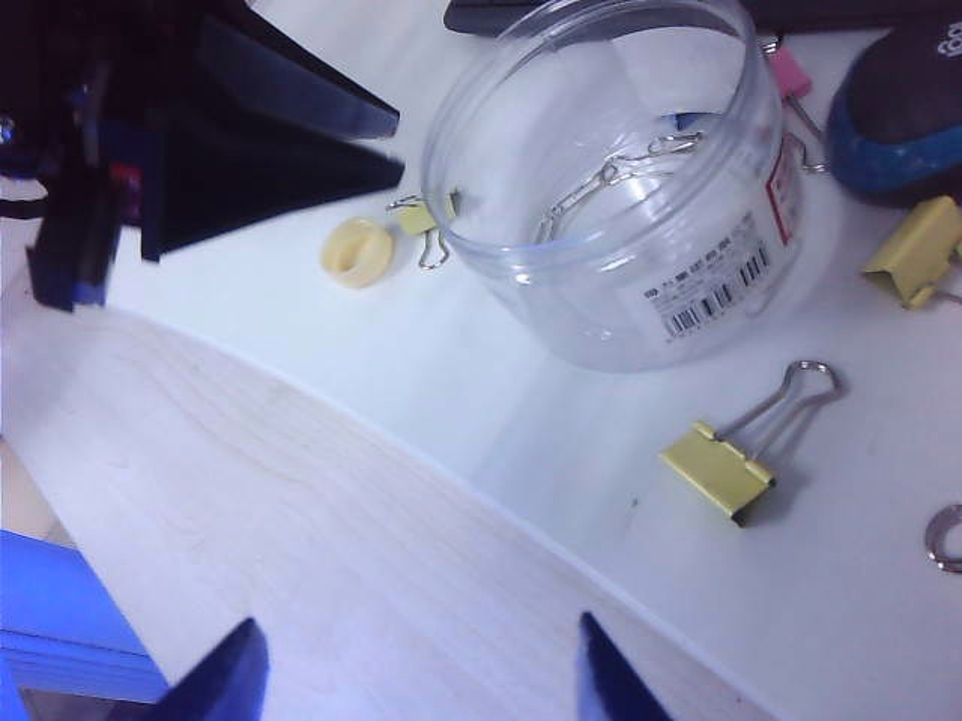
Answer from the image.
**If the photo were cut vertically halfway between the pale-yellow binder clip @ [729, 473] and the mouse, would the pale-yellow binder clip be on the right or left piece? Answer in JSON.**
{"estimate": "left"}

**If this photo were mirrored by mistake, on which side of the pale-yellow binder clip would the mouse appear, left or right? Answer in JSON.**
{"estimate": "left"}

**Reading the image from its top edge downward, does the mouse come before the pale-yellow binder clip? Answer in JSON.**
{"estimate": "yes"}

